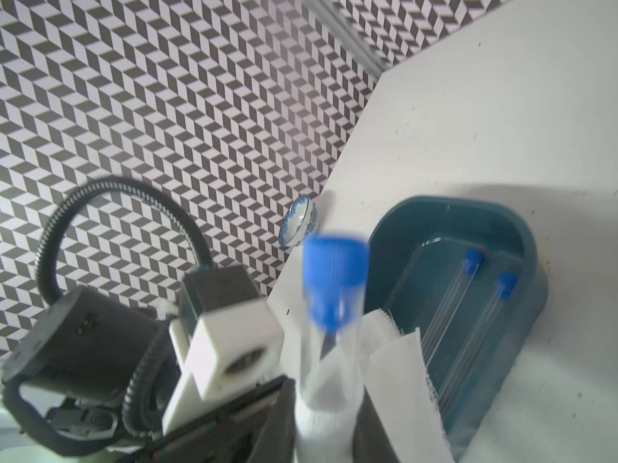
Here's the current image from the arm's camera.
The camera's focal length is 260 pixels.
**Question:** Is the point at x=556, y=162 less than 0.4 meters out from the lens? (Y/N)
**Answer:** Y

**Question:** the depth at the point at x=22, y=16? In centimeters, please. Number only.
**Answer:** 42.8

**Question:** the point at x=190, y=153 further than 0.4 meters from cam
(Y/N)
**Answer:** Y

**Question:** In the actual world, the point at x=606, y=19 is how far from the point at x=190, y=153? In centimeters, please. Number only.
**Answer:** 62.5

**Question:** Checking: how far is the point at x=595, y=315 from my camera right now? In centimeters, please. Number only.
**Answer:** 17.7

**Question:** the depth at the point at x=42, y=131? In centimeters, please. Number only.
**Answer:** 46.2

